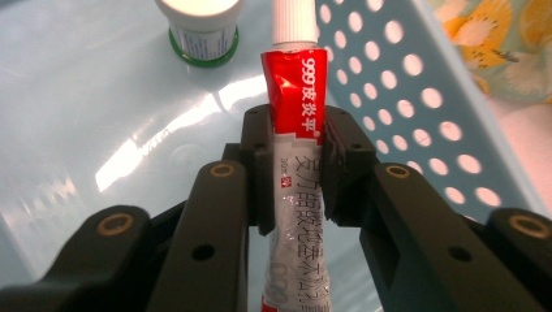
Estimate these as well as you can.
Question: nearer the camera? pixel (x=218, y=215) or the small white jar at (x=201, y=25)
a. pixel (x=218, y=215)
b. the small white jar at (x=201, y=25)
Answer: a. pixel (x=218, y=215)

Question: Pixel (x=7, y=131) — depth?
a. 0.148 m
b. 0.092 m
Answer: a. 0.148 m

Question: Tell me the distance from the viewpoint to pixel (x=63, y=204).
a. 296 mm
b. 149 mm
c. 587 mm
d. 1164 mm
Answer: b. 149 mm

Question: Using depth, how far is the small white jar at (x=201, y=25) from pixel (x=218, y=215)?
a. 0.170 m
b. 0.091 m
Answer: b. 0.091 m

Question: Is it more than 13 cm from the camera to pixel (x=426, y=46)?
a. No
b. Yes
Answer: a. No

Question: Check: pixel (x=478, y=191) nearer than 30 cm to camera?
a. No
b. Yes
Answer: b. Yes

